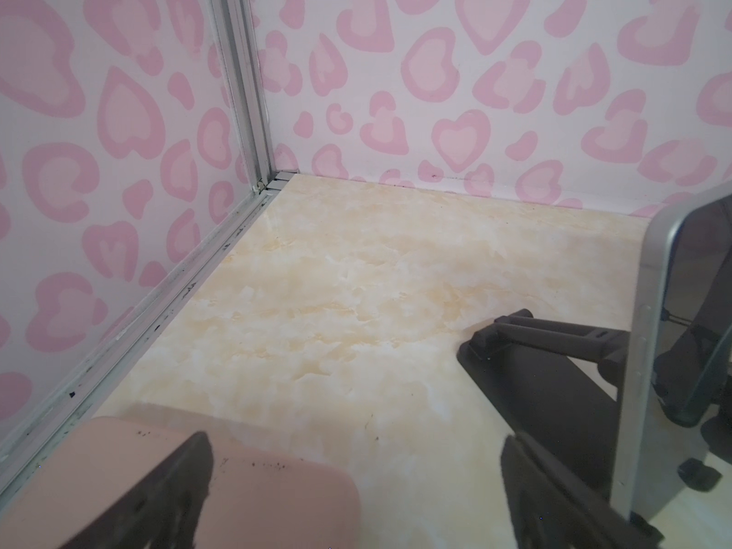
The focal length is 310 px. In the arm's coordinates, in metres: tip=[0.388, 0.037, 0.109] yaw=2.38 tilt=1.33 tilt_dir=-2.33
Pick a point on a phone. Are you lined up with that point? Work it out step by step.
Phone: pixel (702, 235)
Going straight down, the gripper lands at: (352, 521)
Gap right in the image ≈ 0.120 m
Gap up in the image ≈ 0.049 m
Image right, in the arm's axes = (cos(yaw), sin(yaw)) = (cos(2.38), sin(2.38)) = (-0.724, 0.690)
Image up, in the arm's axes = (-sin(yaw), cos(yaw)) = (-0.690, -0.724)
Move = gap right × image right + gap up × image up = 0.120 × (-0.724, 0.690) + 0.049 × (-0.690, -0.724) = (-0.121, 0.047) m
Target = tip + move = (0.388, 0.037) + (-0.121, 0.047) = (0.267, 0.084) m
Distance to move = √((-0.121)² + 0.047²) = 0.130 m
Lined up (within 0.02 m)? 0.130 ≥ 0.02, so no
